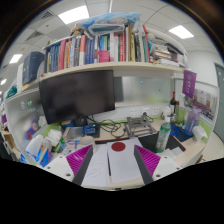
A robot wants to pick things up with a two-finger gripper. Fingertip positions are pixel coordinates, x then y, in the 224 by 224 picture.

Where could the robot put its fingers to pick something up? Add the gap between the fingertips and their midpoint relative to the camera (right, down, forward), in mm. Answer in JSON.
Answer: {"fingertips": [[160, 123], [173, 123]], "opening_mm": 74, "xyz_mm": [268, 59, 364]}

